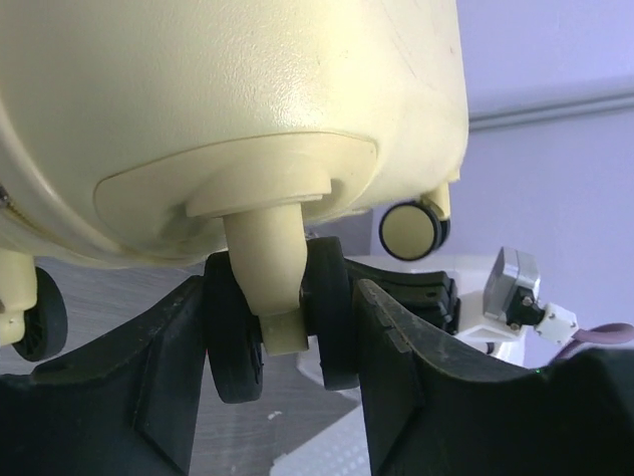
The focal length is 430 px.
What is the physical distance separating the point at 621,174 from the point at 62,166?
863 millimetres

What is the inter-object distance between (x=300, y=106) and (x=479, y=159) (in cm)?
82.3

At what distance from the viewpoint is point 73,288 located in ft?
0.99

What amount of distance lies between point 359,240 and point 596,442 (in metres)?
0.73

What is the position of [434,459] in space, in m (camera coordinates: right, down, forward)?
(0.019, 0.036, 0.071)

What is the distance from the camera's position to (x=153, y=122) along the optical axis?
100mm

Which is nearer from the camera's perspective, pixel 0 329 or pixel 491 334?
pixel 0 329

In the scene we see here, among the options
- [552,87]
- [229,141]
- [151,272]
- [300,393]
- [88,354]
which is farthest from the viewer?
[552,87]

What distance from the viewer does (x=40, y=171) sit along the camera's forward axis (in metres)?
0.11

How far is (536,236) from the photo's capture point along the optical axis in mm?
771

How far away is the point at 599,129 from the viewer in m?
0.79

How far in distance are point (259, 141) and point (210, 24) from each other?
0.03 m

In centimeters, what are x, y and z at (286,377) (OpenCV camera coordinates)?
(-4.1, 18.1, 56.2)

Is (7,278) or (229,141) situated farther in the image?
(7,278)

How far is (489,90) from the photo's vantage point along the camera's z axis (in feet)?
2.61

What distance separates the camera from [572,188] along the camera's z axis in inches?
30.40

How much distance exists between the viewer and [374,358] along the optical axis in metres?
0.11

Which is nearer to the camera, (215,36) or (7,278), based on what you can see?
(215,36)

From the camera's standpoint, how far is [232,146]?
105mm

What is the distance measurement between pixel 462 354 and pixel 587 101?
34.58 inches

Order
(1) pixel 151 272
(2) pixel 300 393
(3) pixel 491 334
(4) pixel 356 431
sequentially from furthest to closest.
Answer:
(2) pixel 300 393 → (4) pixel 356 431 → (1) pixel 151 272 → (3) pixel 491 334

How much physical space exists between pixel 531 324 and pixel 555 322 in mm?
14

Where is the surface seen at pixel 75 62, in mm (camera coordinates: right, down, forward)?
(-57, -41, 97)
